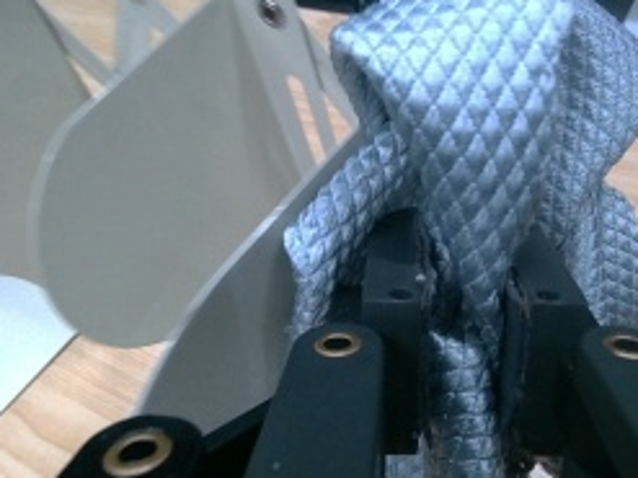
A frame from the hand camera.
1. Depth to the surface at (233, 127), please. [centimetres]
About 19.3 cm.
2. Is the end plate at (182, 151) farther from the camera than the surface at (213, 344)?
Yes.
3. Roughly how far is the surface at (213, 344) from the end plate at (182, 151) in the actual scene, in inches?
About 3.5 in.
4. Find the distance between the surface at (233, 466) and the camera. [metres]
About 0.070 m.
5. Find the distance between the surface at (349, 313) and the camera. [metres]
About 0.090 m.
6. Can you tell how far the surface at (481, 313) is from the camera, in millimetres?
About 86 mm.
